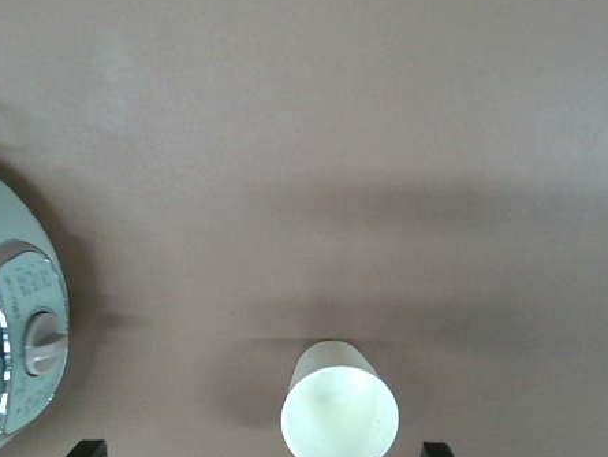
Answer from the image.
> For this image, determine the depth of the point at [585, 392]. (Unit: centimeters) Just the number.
42.6
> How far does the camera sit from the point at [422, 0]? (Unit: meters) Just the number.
0.387
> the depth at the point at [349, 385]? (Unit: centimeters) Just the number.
33.8
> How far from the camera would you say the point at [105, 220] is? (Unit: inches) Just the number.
15.7
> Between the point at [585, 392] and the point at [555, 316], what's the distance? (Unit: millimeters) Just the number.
72
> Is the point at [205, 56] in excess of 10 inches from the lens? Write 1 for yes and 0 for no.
1
